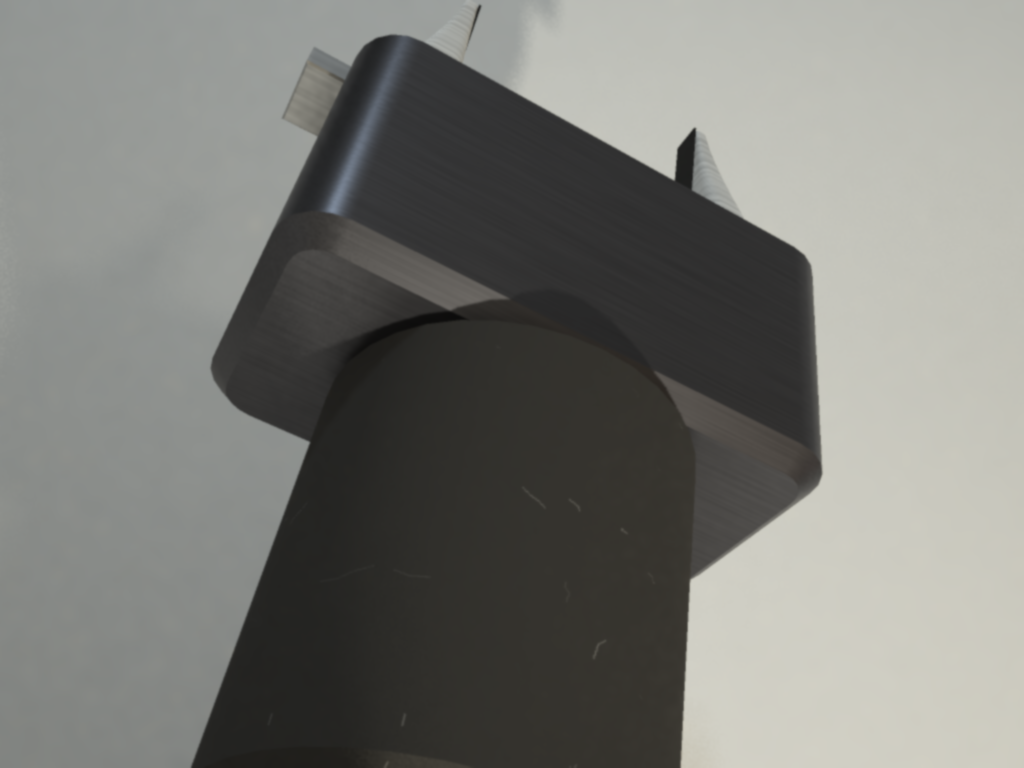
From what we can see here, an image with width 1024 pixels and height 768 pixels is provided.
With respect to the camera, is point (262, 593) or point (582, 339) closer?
point (262, 593)

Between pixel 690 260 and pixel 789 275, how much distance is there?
0.084 feet

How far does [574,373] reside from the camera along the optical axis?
0.528 feet

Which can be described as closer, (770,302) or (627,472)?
(627,472)

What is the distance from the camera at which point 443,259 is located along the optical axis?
0.169 meters

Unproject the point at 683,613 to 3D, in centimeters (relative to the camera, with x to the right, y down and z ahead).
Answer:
(2.5, 3.3, 15.8)

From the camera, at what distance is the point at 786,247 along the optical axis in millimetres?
220

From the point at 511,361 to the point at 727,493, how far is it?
0.181ft

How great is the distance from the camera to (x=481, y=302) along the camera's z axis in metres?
0.171

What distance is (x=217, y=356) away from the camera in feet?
0.629

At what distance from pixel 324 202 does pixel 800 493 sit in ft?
0.313

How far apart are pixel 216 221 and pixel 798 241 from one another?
0.783 feet

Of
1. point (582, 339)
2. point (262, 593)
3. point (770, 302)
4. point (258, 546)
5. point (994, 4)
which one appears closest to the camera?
point (262, 593)

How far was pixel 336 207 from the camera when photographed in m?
0.165

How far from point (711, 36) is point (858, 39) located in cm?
7.1

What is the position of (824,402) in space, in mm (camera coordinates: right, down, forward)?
(110, 7, 382)

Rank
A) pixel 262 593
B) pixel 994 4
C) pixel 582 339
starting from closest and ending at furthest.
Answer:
pixel 262 593, pixel 582 339, pixel 994 4

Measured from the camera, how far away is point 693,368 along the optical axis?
0.184 meters

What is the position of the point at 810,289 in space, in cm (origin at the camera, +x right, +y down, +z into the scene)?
(6.0, -1.9, 21.8)

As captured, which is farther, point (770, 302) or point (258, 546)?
point (258, 546)

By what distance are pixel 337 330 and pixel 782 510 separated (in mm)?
85

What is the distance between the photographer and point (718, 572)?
338 mm

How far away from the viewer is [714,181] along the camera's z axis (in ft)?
0.836
